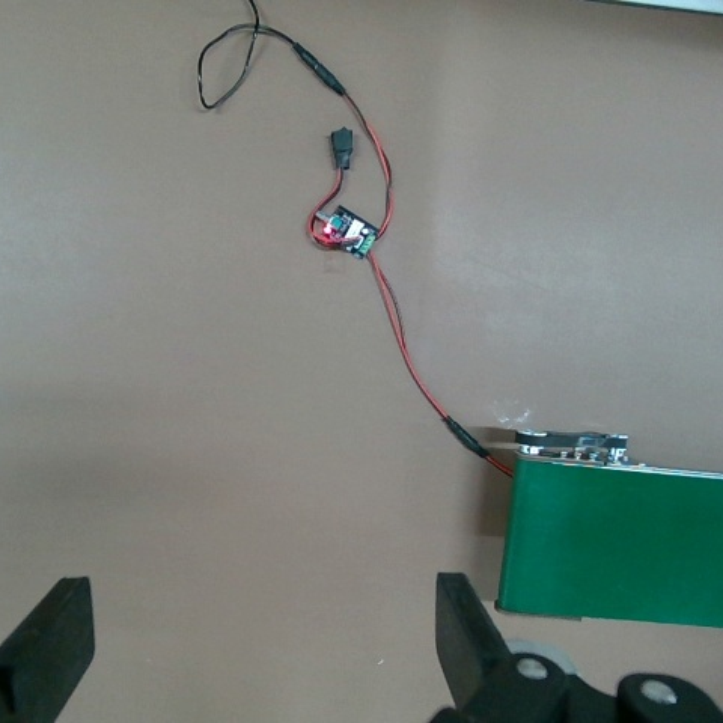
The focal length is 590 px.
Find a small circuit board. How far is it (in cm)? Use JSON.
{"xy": [345, 226], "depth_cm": 58.3}
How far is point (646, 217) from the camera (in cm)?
59.9
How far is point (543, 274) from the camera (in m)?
0.602
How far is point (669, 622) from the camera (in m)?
0.560
